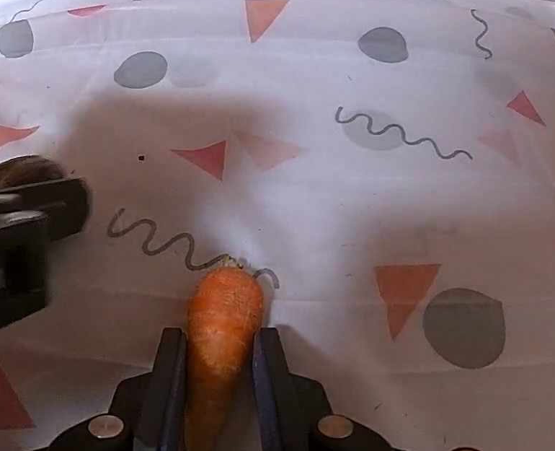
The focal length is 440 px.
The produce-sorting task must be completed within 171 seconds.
Between the carrot at (223, 340) and the spot at pixel (83, 146), which is nearer the lens? Reply in plain English.
Looks like the carrot at (223, 340).
What's the range from the camera to the spot at pixel (223, 235)? [inches] Reply in plain English.
Close to 6.0 inches.
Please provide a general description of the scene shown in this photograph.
A carrot lies between the two dark jaws of a gripper, above a pale cloth printed with grey rounded spots, reddish triangles and wavy grey lines. Another dark object, with a brownish rounded part behind it, is partly visible at the left edge. Soft shadows fall across the cloth.
I'm trying to tell which is farther from the camera, the spot at pixel (198, 255) or the spot at pixel (326, 142). Reply in plain English.
The spot at pixel (326, 142), I'd say.
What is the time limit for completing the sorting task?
171 seconds
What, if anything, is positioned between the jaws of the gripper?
A carrot is positioned between the jaws of the gripper.
what's the real distance the spot at pixel (318, 400) to the carrot at (223, 340)
[inches] Reply in plain English.
About 1.3 inches.
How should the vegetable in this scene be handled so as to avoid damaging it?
With a gentle but firm grip
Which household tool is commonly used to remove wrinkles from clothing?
A clothes iron
